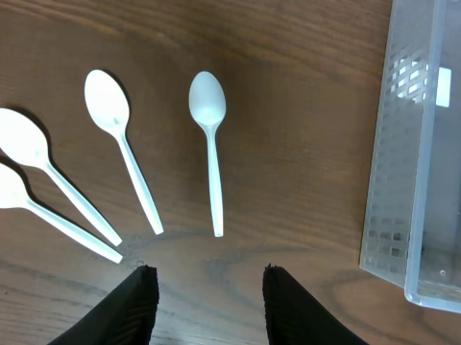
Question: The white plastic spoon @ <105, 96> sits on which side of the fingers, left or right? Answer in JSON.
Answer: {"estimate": "left"}

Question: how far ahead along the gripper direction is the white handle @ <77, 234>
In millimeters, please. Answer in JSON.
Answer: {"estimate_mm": 167}

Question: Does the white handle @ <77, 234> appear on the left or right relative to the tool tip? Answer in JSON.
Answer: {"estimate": "left"}

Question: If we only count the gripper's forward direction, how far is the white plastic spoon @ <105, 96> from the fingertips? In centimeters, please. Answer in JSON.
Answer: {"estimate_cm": 23.8}

